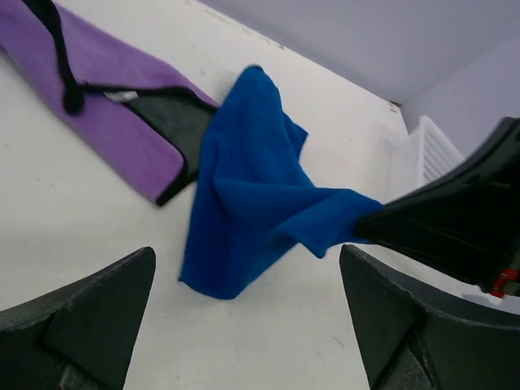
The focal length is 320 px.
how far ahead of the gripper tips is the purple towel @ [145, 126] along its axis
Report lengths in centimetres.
23.6 cm
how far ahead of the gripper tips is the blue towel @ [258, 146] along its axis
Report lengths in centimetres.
27.4 cm
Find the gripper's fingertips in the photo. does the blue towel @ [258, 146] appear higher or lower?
higher
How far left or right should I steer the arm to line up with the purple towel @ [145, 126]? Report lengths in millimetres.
left 134 mm
